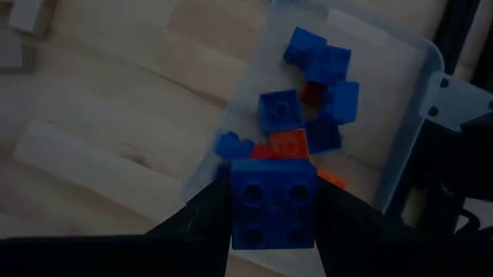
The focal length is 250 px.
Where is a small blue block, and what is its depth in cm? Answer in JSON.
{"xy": [324, 139], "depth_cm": 23.2}
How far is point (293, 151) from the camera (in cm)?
22.7
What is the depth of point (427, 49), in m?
0.27
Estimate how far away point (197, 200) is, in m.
0.08
